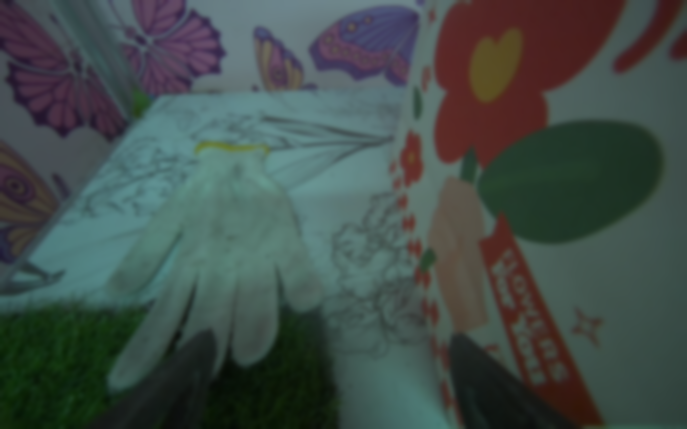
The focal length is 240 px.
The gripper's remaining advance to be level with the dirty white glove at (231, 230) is 4.5 inches.
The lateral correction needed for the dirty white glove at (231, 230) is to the left.
